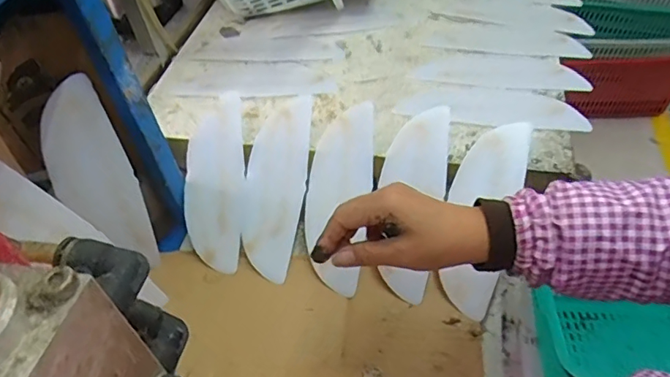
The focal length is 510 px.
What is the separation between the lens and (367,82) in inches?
26.81

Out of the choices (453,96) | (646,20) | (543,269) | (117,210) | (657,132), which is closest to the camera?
(543,269)

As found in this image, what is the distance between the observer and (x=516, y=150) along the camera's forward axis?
0.56 meters

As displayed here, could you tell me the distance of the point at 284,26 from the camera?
797 mm

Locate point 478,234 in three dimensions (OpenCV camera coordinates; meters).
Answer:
(0.107, 0.035, 0.379)

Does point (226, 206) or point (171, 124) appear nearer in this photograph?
point (226, 206)

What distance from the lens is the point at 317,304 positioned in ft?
1.74

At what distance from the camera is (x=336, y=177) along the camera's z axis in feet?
1.90

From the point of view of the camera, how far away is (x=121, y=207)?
54.0cm

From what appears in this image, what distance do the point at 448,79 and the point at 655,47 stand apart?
112.4 centimetres

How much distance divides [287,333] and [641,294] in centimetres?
31.6

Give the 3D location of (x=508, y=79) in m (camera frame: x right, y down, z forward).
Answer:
(0.224, -0.141, 0.654)

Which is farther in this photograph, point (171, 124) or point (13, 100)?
point (171, 124)

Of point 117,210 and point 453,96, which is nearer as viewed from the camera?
point 117,210

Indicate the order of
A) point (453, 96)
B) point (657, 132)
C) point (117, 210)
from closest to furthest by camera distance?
point (117, 210)
point (453, 96)
point (657, 132)

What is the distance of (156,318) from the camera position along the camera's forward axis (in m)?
0.17

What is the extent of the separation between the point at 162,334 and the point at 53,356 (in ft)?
0.24

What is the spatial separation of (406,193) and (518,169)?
8.34 inches

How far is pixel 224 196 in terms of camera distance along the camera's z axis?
0.60 meters

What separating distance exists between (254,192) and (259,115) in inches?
4.55

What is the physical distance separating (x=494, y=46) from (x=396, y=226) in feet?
1.41

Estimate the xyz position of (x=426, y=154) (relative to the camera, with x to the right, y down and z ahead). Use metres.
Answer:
(0.104, -0.038, 0.574)

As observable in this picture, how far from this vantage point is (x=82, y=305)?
4.21 inches
